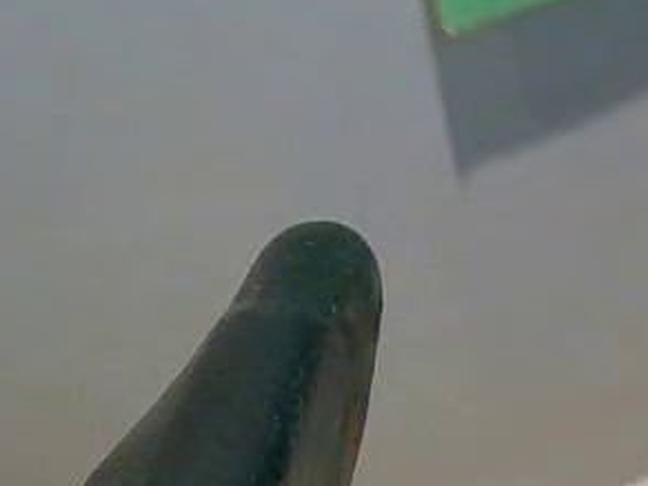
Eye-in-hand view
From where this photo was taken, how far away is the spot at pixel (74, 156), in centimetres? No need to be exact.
48
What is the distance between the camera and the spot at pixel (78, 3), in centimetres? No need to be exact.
43
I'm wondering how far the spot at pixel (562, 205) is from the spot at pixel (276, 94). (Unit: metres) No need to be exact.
0.21
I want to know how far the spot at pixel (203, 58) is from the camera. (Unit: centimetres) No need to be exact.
46
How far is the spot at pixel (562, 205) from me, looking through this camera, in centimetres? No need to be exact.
57
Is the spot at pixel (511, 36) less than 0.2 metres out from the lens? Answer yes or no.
no
